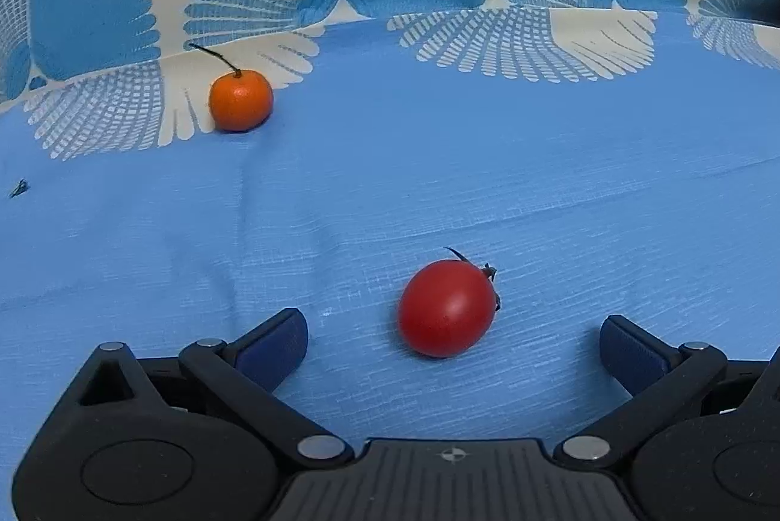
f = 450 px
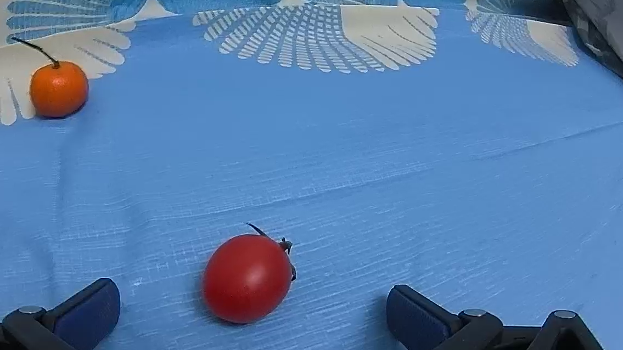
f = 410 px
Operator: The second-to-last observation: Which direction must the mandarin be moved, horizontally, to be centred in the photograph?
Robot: Right
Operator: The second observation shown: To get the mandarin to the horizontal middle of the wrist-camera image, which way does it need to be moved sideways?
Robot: Right
